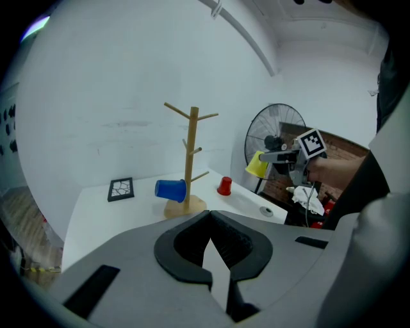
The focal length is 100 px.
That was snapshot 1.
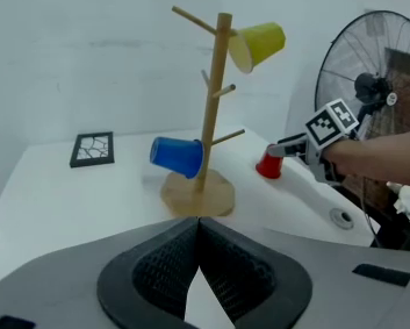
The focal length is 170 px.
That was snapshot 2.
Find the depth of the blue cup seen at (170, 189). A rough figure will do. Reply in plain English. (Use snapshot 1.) Looking through the camera, the blue cup seen at (170, 189) is about 25 centimeters away.
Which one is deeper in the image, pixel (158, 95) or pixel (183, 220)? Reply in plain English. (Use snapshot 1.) Comparing pixel (183, 220) with pixel (158, 95), the object at greater depth is pixel (158, 95).
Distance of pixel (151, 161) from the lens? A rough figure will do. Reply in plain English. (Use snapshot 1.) The distance from the camera to pixel (151, 161) is 48 centimeters.
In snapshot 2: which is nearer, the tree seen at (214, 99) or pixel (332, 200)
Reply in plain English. Of the tree seen at (214, 99) and pixel (332, 200), the camera is closer to the tree seen at (214, 99).
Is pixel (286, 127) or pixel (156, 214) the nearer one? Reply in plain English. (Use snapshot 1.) Of pixel (156, 214) and pixel (286, 127), the one nearer the lens is pixel (156, 214).
